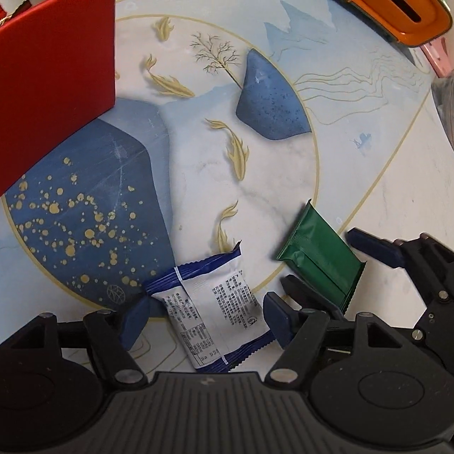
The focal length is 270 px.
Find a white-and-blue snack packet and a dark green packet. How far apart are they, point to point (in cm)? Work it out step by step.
White-and-blue snack packet: at (214, 311), depth ≈ 14.8 cm
Dark green packet: at (314, 250), depth ≈ 19.0 cm
Gap in the image plane ≈ 8.4 cm
Depth gap = 19.0 - 14.8 = 4.2 cm
Straight-line distance = sqrt(gap in the image plane^2 + depth gap^2) = sqrt(8.4^2 + 4.2^2) = 9.4 cm
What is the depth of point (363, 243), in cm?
18.3
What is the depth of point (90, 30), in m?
0.08
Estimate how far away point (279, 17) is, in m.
0.21
